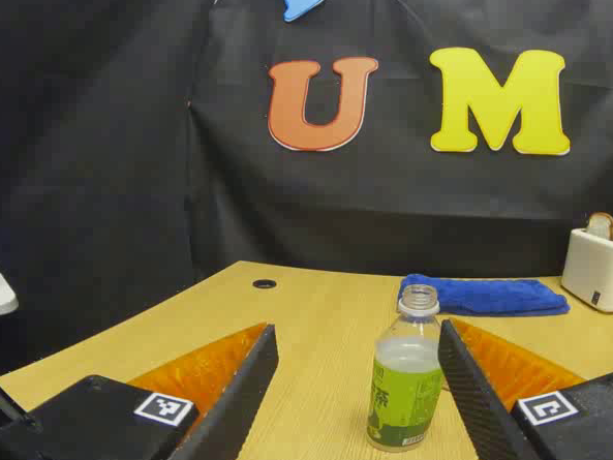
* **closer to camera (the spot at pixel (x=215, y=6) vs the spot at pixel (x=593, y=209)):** The spot at pixel (x=593, y=209).
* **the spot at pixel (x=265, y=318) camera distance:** 552 mm.
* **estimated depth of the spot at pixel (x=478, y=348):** 115 mm.
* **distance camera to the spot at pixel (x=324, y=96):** 763 mm.
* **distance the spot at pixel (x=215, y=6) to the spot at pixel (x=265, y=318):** 1085 mm.
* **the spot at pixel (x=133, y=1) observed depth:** 634 mm.
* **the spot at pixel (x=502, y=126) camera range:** 609 mm.
